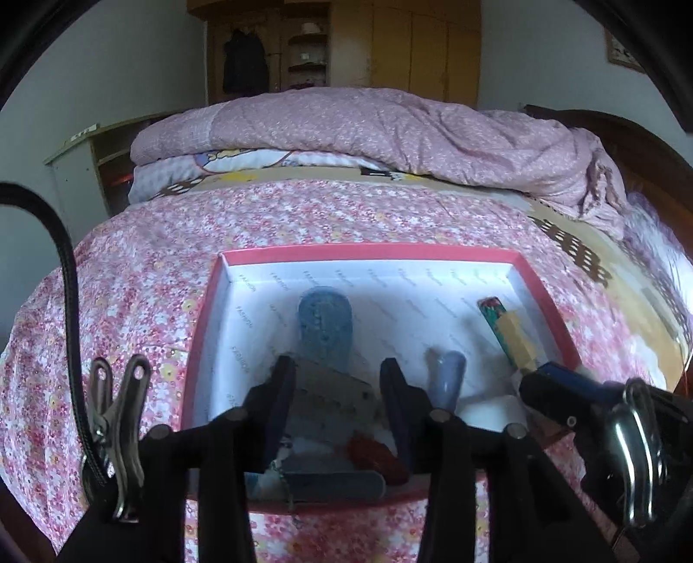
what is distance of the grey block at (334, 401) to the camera The depth is 137mm.
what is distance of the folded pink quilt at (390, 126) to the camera The depth is 570mm.
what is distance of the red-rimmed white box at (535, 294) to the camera The depth is 200mm.
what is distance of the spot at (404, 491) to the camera The depth is 110mm.
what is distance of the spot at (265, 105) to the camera The depth is 555mm.
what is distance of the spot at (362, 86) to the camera The depth is 2037mm.
